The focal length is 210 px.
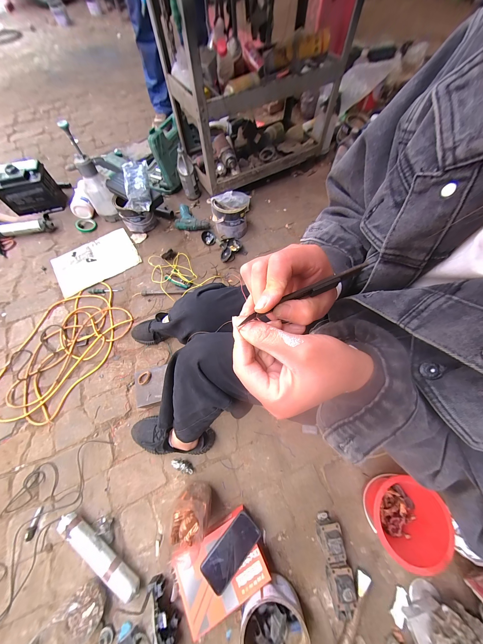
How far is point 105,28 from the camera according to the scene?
1.264m

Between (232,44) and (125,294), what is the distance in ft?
3.259

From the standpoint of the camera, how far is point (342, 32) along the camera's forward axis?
1.439 metres

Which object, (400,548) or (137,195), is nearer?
(400,548)

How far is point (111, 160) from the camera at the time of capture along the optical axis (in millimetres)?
1074

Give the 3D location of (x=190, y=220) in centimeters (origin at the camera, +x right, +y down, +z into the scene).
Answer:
(-25.0, -49.4, 101.5)

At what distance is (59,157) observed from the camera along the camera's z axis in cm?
111.3

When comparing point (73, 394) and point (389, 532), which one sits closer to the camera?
point (389, 532)

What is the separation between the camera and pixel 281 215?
1110mm

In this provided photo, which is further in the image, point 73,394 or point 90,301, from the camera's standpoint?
point 90,301

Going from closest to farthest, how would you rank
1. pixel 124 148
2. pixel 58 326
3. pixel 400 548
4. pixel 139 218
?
pixel 400 548 < pixel 58 326 < pixel 139 218 < pixel 124 148

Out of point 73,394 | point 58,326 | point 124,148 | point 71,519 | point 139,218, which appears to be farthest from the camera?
point 124,148

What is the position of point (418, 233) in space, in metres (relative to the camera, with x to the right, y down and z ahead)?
(0.158, -0.079, 0.186)

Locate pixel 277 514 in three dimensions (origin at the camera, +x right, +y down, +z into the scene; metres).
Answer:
(0.105, 0.560, 0.608)

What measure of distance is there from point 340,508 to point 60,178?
188.6 centimetres

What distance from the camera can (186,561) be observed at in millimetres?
469

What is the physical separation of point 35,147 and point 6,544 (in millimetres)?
1760

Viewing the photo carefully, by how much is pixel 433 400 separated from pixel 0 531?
1.096 m

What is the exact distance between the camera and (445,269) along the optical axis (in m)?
0.193

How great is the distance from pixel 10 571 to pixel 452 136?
3.956 ft

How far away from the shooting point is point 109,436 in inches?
27.50

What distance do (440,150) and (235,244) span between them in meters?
0.873

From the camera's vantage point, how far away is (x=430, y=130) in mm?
178
